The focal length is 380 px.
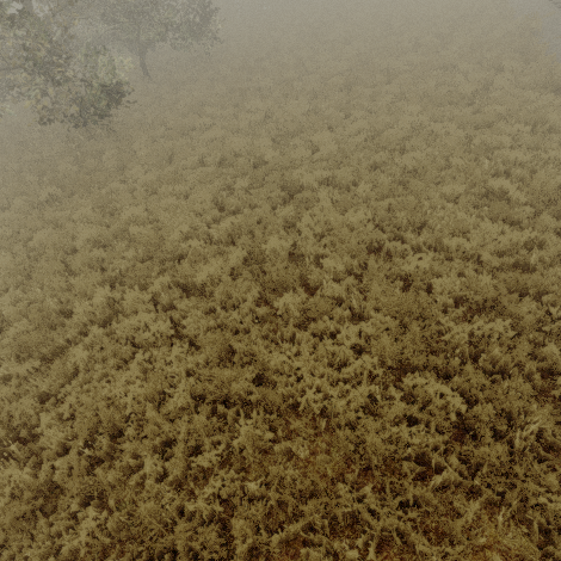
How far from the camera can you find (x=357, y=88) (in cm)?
1580

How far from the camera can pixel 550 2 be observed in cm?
2051

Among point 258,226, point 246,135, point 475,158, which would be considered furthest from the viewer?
point 246,135

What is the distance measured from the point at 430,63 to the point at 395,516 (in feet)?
56.6

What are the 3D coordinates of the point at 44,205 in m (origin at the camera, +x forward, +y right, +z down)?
(12.02, -7.70, -2.43)

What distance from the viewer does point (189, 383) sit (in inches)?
235

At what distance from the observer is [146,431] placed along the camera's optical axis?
5.44 m

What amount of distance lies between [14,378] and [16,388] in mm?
171

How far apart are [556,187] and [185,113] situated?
14.1 m

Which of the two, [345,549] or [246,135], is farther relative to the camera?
[246,135]

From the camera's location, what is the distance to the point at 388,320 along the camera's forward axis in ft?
21.7

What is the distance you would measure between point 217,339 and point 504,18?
2421cm

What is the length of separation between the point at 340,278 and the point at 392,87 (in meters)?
10.2

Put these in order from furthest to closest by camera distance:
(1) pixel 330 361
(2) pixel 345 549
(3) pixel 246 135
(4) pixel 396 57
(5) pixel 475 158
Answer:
(4) pixel 396 57, (3) pixel 246 135, (5) pixel 475 158, (1) pixel 330 361, (2) pixel 345 549

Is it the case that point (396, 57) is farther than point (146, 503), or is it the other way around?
point (396, 57)

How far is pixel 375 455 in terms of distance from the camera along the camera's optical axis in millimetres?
5153

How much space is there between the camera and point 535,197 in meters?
8.59

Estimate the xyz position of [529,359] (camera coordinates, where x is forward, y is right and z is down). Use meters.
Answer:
(6.04, 3.77, 1.21)

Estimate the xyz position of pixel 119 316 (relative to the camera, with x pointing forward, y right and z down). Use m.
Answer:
(7.64, -3.29, 0.74)

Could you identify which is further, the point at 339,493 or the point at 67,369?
the point at 67,369

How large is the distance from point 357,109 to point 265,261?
861 cm

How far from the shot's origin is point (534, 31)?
18.0 meters

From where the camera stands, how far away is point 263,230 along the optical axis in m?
9.35
